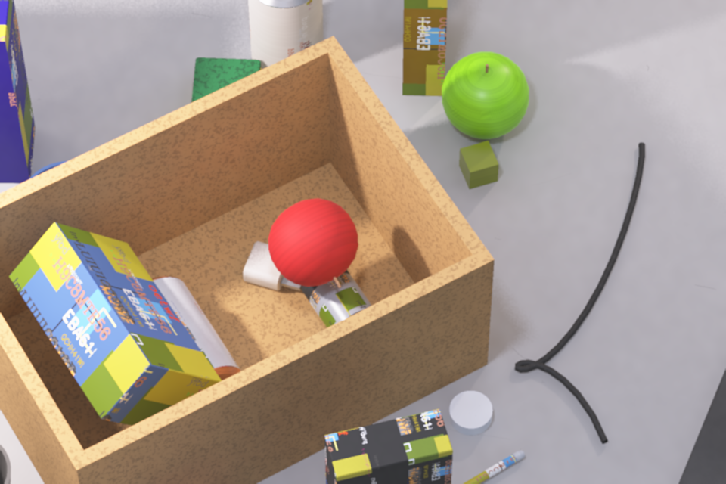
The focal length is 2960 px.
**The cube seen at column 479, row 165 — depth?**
Around 2.62m

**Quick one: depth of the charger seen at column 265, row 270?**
Around 2.56m

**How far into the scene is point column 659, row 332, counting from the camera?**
Around 2.55m

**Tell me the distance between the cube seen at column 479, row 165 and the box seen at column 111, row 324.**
Around 0.41m

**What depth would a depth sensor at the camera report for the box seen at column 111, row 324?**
Around 2.37m

